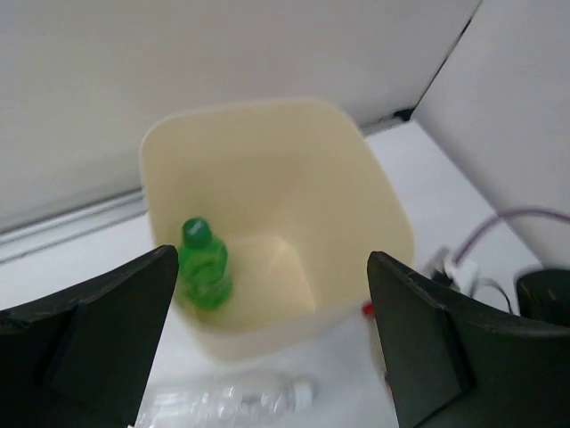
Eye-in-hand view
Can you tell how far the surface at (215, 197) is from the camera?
about 42.1 cm

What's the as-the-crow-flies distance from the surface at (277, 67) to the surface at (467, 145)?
about 43.9 cm

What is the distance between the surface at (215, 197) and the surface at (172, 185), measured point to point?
about 8.2 cm

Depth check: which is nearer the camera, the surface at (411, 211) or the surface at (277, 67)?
the surface at (277, 67)

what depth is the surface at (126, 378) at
about 10.5 cm

